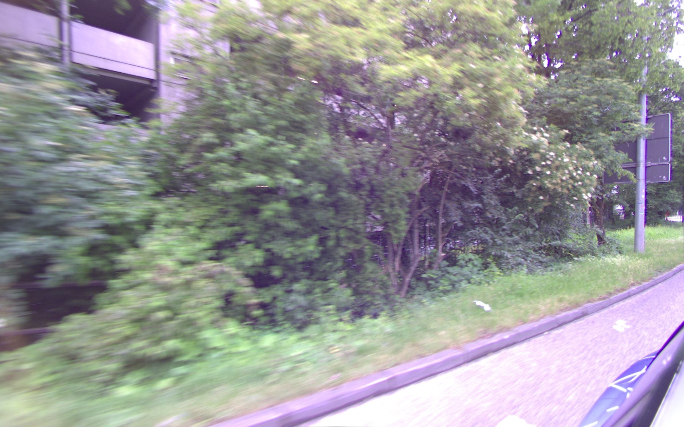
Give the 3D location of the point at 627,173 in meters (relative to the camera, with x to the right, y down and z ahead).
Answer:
(10.60, -1.25, 12.92)

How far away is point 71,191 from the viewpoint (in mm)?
3971

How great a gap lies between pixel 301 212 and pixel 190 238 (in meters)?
1.74

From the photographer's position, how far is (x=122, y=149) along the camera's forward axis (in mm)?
5252

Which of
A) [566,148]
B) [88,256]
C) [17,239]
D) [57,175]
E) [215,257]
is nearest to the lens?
[17,239]

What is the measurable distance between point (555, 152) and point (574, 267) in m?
2.73

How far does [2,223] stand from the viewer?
3.55 m

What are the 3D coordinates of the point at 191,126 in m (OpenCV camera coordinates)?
(-2.32, -1.27, 5.64)

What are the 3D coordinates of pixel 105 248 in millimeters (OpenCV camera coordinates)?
(-2856, 466, 4350)

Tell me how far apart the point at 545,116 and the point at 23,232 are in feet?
34.7

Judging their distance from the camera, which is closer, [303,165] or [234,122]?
[234,122]

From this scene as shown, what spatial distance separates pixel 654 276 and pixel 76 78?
10541 mm

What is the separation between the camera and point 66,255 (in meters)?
3.76

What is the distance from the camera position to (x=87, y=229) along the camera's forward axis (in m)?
4.18

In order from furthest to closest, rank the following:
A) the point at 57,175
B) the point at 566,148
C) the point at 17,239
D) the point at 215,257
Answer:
the point at 566,148
the point at 215,257
the point at 57,175
the point at 17,239

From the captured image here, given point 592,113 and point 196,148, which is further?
point 592,113

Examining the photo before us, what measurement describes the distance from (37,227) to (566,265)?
10.7m

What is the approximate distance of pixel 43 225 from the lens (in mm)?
3653

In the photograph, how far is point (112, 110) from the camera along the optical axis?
6303mm

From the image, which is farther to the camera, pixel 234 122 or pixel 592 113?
pixel 592 113

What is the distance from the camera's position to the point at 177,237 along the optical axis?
14.3 ft

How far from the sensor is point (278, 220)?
5.87 metres

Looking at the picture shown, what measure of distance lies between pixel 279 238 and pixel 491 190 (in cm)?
576
